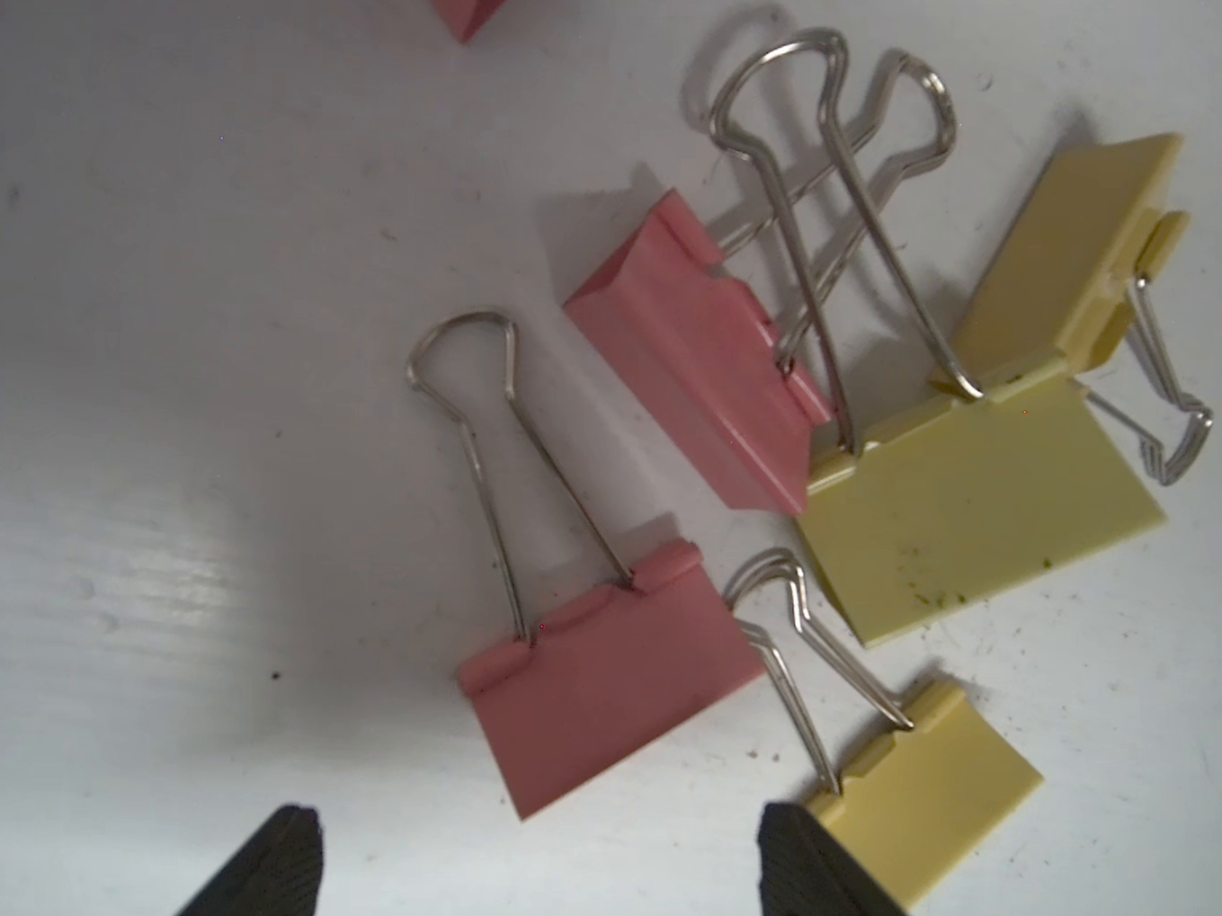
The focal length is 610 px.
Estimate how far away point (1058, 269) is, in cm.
11.4
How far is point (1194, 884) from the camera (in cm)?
19.1
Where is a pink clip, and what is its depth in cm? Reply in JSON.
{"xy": [674, 323], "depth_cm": 9.5}
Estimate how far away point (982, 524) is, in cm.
10.6
